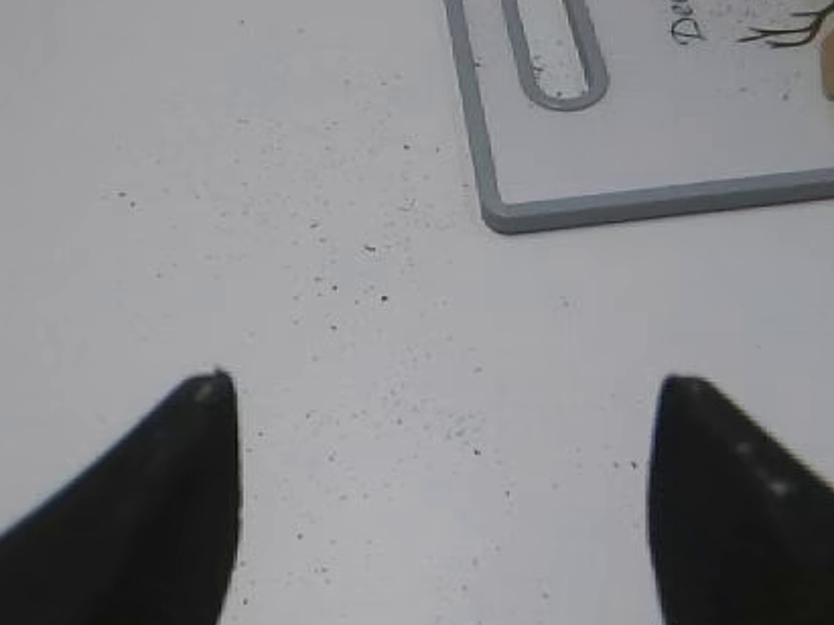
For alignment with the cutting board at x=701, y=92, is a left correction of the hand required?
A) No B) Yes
A

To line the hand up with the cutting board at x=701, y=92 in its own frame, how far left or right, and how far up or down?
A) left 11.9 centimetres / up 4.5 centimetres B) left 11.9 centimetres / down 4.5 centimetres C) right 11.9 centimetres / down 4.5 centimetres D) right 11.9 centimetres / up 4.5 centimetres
C

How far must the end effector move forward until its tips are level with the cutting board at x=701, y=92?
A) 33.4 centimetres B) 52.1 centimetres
A

